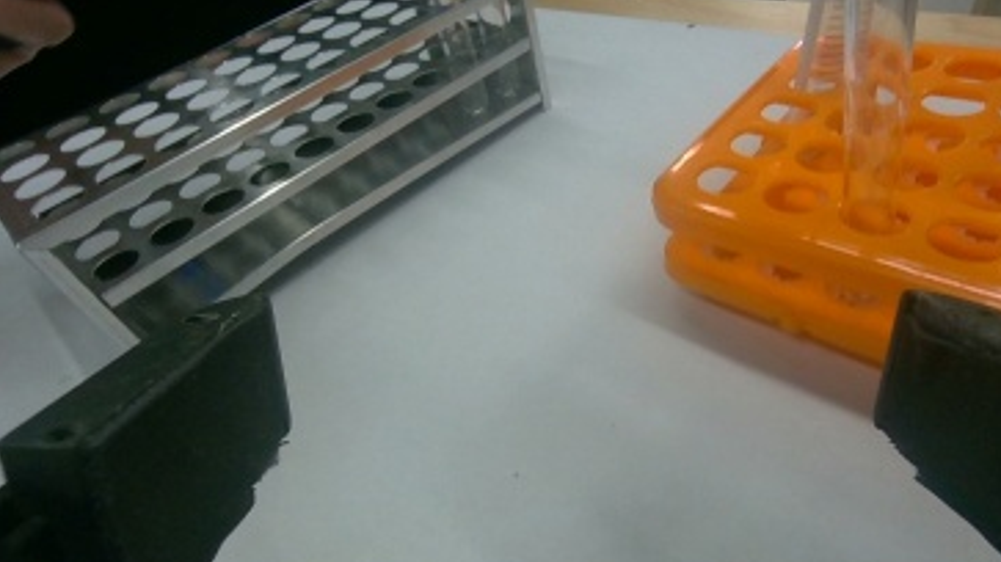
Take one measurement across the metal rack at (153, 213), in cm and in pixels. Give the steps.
Actual span ≈ 24.0 cm
Edges: (34, 263), (532, 27)
Apparent span = √((532 − 34)² + (263 − 27)²) = 551 px
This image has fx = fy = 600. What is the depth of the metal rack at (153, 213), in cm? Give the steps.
Depth = focal length × actual span / apparent span = 600 × 24.0 / 551 = 26.1 cm
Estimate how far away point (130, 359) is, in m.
0.069
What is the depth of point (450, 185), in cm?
30.6
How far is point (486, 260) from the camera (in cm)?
25.9
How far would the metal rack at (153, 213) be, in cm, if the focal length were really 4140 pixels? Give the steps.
Depth = focal length × actual span / apparent span = 4140 × 24.0 / 551 = 180.3 cm
